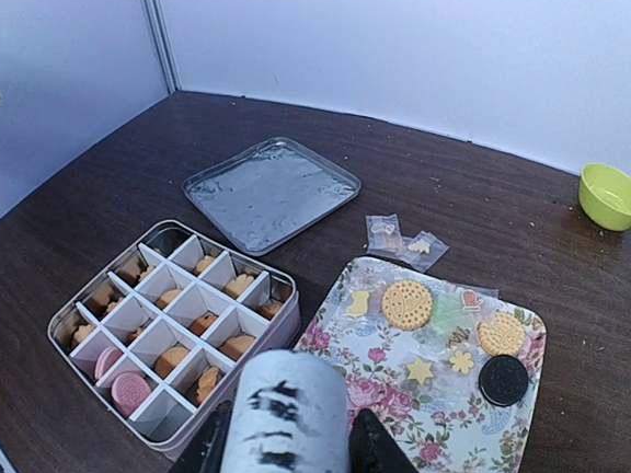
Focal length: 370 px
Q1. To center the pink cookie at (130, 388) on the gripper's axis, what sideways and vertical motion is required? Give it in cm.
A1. left 13.0; down 14.2

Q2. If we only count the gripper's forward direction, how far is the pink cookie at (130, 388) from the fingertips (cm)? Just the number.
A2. 13.0

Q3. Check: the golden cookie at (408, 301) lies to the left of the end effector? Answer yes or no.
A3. No

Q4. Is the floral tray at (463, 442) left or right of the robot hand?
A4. right

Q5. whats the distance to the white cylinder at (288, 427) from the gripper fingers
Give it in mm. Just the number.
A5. 28

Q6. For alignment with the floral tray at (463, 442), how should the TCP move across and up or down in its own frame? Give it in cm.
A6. right 13.9; down 16.5

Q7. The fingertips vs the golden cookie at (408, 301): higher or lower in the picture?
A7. Lower

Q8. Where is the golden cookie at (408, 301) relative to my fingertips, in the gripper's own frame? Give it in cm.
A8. right 11.0; down 10.6; forward 20.8

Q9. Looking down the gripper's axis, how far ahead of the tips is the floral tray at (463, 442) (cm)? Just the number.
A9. 8.7

